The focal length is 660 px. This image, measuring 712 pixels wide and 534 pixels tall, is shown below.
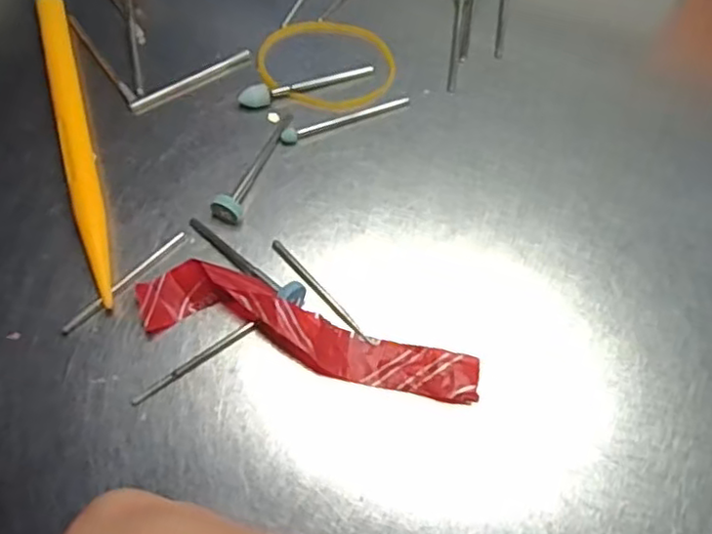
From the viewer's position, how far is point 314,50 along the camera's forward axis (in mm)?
234

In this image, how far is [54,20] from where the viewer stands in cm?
22.4

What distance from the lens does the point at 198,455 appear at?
6.93 inches

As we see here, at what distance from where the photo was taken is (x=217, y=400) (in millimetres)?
182

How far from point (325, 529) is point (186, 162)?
0.119m

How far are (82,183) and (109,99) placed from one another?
38 mm

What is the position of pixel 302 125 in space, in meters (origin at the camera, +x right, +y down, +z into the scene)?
(-0.018, -0.046, 0.216)

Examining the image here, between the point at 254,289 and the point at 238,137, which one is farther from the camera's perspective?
the point at 238,137

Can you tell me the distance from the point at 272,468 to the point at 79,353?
6.3cm

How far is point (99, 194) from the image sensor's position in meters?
0.200

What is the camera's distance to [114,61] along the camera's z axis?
223 millimetres

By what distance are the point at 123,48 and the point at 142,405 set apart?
12.2 centimetres

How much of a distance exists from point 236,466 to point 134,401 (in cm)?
3.3

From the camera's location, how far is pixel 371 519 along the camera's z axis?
172 mm

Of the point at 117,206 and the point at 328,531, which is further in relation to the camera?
the point at 117,206

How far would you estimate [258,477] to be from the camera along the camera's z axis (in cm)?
17.4

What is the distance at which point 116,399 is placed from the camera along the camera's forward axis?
0.592 ft

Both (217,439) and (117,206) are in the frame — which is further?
(117,206)

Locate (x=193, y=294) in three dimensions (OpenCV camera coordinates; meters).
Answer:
(-0.047, 0.008, 0.191)

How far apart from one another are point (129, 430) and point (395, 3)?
9.30 inches

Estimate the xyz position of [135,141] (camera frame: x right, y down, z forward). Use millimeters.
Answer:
(-72, -41, 216)
